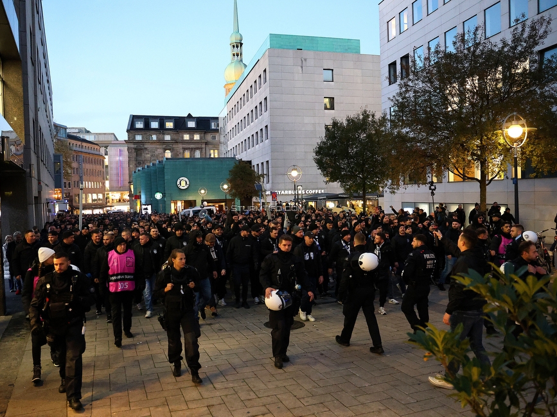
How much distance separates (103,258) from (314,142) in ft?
149

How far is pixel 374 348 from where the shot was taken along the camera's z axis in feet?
22.0

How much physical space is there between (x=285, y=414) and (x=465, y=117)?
16230 mm

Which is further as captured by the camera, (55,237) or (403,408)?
(55,237)

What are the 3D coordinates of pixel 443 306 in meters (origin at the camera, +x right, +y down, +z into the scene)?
(3.47, 2.06, 9.72)

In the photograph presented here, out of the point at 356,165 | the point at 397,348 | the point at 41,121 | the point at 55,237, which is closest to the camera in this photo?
the point at 397,348

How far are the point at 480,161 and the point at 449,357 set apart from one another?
17.9m

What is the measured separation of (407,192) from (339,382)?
29.4m

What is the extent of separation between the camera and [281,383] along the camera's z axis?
5.66 meters

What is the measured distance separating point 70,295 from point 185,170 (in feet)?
186

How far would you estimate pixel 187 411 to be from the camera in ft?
16.1

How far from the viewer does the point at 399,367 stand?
617 cm

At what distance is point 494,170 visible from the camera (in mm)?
20075

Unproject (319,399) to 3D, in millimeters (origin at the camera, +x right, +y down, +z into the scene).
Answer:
(464, 2173, 5192)

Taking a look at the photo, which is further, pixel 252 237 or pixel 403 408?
pixel 252 237

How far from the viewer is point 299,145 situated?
5159cm

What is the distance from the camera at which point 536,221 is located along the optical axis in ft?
74.8

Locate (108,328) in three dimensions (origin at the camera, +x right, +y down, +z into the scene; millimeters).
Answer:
(-3207, 2256, 8508)

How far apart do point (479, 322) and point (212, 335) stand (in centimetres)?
436

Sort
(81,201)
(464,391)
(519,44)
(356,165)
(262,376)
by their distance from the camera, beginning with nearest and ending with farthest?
(464,391), (262,376), (81,201), (519,44), (356,165)

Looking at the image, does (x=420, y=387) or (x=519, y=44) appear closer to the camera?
(x=420, y=387)

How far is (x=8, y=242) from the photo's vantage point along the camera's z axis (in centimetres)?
1209

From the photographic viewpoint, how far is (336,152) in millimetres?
32264
